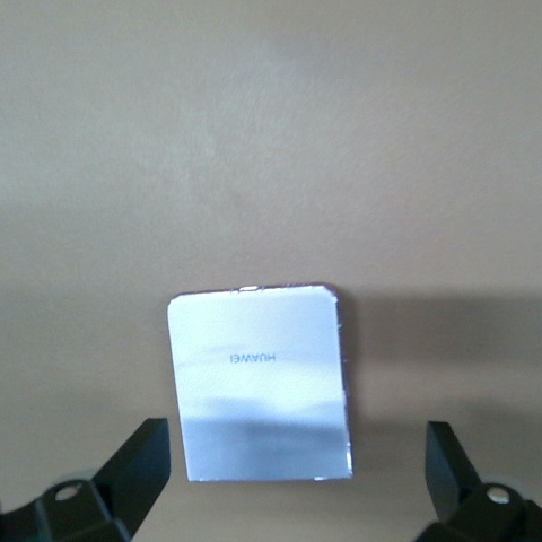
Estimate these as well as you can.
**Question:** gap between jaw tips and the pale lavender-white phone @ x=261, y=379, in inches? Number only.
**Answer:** 1.3

